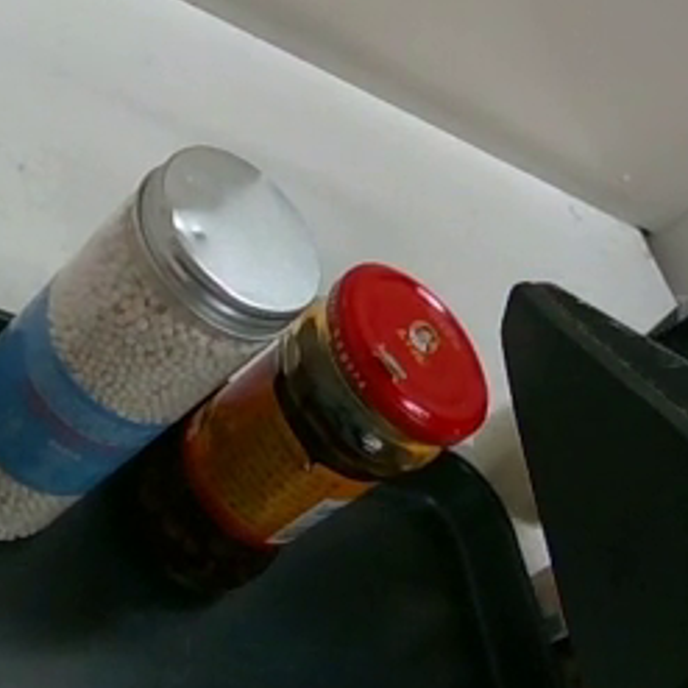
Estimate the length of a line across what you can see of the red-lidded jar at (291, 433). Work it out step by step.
True size ≈ 13.3 cm
Endpoints: (152, 530), (457, 320)
Apparent size = √((457 − 152)² + (530 − 320)²) = 370 px
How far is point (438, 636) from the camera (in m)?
0.479
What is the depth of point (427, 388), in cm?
34.2
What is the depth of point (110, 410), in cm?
31.8
